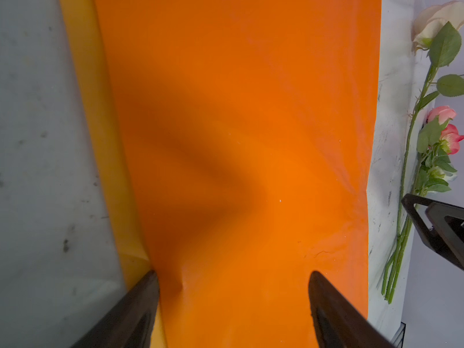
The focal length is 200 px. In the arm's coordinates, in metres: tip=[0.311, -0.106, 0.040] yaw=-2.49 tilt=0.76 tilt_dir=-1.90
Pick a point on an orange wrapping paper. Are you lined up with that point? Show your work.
Orange wrapping paper: pixel (245, 83)
Where the gripper would land if lowered straight down: (211, 266)
Gap right in the picture ≈ 0.018 m
Gap up in the picture ≈ 0.094 m
Picture right, in the arm's axes = (cos(yaw), sin(yaw)) = (cos(-2.49), sin(-2.49)) = (-0.795, -0.606)
Picture up, in the arm's axes = (-sin(yaw), cos(yaw)) = (0.606, -0.795)
Move = gap right × picture right + gap up × picture up = 0.018 × (-0.795, -0.606) + 0.094 × (0.606, -0.795) = (0.043, -0.086) m
New position = tip + move = (0.311, -0.106) + (0.043, -0.086) = (0.354, -0.192) m
Distance to move = √(0.043² + (-0.086)²) = 0.096 m
Lined up (within 0.02 m)? 0.096 ≥ 0.02, so no
